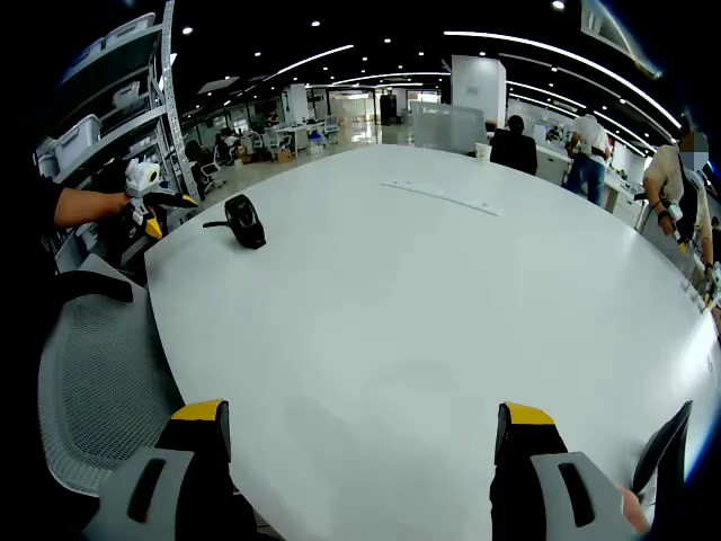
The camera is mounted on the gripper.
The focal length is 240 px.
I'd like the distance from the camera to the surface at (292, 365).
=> 22.2 centimetres
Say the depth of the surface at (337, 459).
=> 15.5 centimetres
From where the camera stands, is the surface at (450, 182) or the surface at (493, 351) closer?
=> the surface at (493, 351)
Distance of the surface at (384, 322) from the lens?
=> 25.5 centimetres
